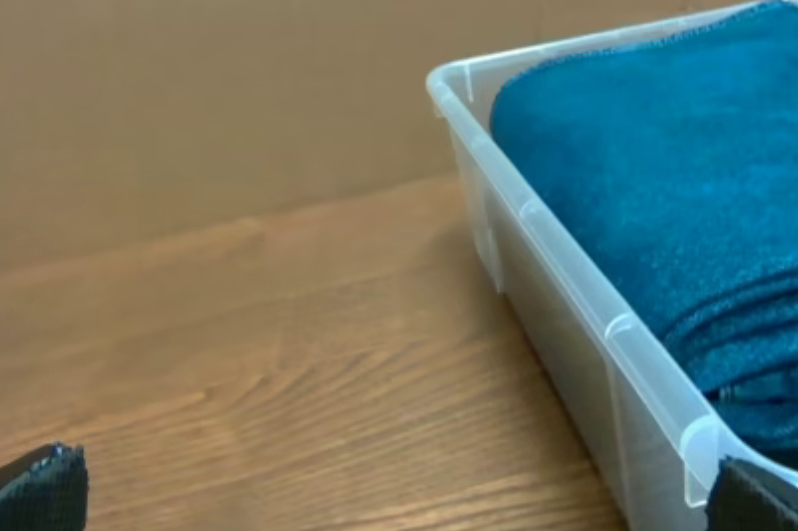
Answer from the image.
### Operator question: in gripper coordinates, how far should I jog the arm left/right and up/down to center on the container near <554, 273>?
5.4cm right and 3.0cm down

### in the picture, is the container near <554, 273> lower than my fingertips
no

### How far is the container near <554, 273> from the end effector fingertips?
approximately 13.9cm

